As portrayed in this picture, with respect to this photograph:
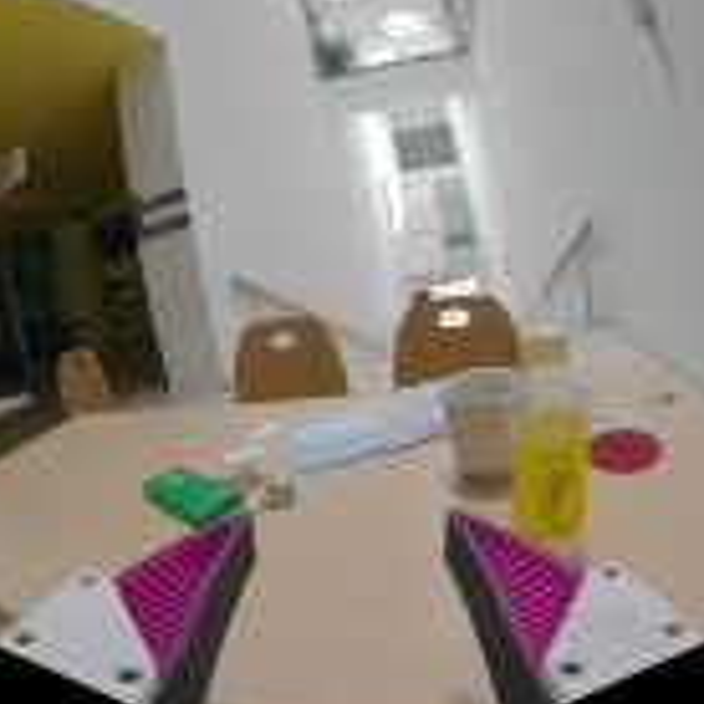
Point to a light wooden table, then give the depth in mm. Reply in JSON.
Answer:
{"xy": [349, 624], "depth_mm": 261}

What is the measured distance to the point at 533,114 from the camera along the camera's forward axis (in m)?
3.807

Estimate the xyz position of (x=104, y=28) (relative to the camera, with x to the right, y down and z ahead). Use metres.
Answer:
(-1.917, -2.520, 2.328)

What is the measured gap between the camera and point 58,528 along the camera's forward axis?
420 millimetres

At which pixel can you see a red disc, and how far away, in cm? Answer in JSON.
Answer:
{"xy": [624, 451], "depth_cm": 38.7}

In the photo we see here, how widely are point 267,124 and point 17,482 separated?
4.655 meters

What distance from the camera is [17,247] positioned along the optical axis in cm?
604.0

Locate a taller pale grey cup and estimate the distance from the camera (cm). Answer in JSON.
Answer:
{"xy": [487, 420], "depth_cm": 37.8}

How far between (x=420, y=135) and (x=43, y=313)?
6.930 metres

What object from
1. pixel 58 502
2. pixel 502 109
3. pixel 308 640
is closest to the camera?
pixel 308 640

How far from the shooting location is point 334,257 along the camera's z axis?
5532mm

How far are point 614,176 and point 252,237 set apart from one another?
3.202 m

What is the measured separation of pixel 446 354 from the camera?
1200mm

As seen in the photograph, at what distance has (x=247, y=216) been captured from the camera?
402.9 centimetres

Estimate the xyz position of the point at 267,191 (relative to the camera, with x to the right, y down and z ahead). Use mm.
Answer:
(-861, -1650, 4329)

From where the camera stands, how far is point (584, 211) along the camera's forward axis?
3335mm

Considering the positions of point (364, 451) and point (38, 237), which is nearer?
point (364, 451)

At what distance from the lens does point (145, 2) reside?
2574mm

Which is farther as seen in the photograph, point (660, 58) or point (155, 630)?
point (660, 58)

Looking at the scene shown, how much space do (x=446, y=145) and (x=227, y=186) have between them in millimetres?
3404
